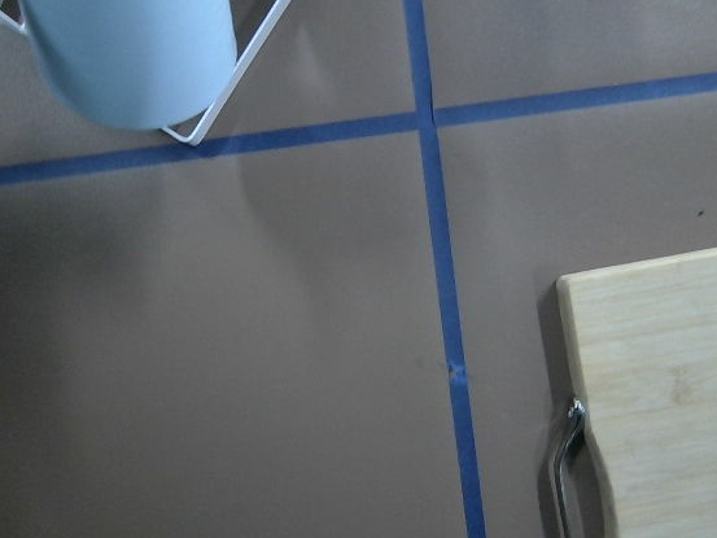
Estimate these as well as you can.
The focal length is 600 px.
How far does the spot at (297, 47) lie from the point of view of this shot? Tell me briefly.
Maybe 31.2 centimetres.

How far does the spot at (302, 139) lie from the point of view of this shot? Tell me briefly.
Maybe 31.3 centimetres.

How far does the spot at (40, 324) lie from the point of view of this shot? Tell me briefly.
Maybe 31.4 centimetres.

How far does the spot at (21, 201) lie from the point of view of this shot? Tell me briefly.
Maybe 31.3 centimetres.

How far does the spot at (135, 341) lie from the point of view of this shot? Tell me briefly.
Maybe 31.5 centimetres.

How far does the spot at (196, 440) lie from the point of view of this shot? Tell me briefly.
Maybe 31.6 centimetres.

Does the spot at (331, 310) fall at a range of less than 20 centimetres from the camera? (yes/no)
No.

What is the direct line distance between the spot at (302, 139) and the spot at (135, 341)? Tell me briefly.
roughly 13.7 centimetres

